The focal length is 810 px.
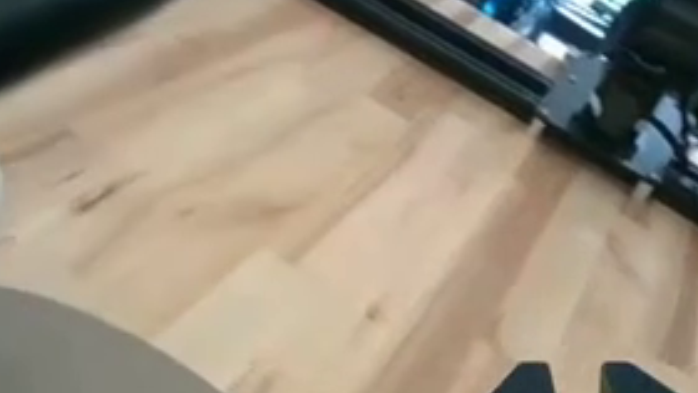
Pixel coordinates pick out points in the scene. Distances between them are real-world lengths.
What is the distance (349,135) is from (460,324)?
186 mm

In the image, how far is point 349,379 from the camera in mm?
411

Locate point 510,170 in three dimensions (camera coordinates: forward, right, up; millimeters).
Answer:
(639, 130, 21)

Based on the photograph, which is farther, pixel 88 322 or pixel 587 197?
pixel 587 197

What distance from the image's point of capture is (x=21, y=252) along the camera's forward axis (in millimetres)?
415

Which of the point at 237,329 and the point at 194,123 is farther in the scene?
the point at 194,123

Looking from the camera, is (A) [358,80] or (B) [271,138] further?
(A) [358,80]

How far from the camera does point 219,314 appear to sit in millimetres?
420

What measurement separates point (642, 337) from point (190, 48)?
0.38 meters

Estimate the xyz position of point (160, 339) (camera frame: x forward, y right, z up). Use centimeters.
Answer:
(39.6, -8.6, -6.8)

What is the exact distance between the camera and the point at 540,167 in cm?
65.9

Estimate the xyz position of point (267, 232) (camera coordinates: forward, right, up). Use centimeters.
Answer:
(48.2, -4.5, -2.2)

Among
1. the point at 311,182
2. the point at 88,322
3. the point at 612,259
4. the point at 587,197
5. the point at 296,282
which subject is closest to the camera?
the point at 88,322

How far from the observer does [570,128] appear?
69.3 cm

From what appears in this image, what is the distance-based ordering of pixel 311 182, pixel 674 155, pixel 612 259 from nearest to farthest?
1. pixel 311 182
2. pixel 612 259
3. pixel 674 155

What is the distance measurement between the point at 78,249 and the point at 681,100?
524 mm

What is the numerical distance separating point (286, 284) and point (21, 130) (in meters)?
0.17

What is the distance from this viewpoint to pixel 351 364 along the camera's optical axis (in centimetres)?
42.0

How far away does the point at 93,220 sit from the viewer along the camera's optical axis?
44.7 centimetres

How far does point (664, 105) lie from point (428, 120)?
9.71 inches

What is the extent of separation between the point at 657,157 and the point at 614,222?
10.6 centimetres

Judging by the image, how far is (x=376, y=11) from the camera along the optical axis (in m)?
0.76

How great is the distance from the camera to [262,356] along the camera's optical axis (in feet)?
1.33
